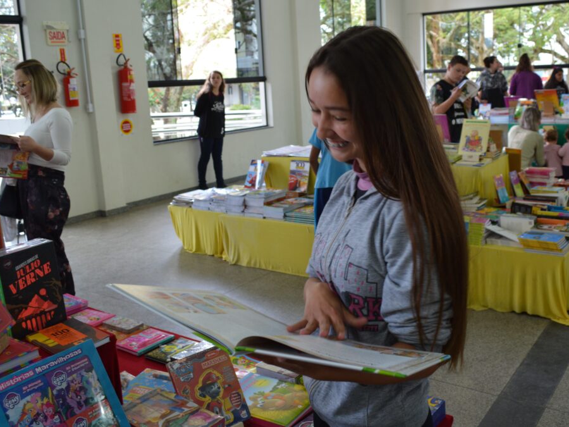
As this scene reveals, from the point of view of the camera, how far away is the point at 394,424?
1.15 metres

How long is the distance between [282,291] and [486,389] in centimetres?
181

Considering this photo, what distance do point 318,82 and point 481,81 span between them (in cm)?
1031

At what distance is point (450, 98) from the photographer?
5391 millimetres

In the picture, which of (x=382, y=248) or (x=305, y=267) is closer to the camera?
(x=382, y=248)

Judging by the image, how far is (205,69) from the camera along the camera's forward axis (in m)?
8.69

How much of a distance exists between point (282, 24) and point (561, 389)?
25.7 feet

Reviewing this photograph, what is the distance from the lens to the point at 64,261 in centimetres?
356

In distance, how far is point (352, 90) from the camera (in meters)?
1.02

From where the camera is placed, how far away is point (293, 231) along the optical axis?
4665 mm

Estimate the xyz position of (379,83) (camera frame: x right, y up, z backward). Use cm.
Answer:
(16, 21, -102)

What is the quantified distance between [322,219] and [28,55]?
19.3 feet

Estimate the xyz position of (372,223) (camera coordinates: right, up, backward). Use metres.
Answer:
(0.15, -0.02, -1.08)

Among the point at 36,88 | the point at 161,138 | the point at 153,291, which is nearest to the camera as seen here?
the point at 153,291

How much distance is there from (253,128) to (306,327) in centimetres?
836

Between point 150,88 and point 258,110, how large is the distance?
2.13 meters

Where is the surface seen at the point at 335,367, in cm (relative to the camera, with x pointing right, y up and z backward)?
(8, -24, -95)

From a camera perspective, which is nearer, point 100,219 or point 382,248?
point 382,248

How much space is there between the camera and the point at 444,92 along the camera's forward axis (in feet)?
18.6

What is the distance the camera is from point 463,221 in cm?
108

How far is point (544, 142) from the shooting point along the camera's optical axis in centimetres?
643

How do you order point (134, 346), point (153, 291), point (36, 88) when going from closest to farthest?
point (153, 291)
point (134, 346)
point (36, 88)

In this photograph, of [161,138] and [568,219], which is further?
[161,138]
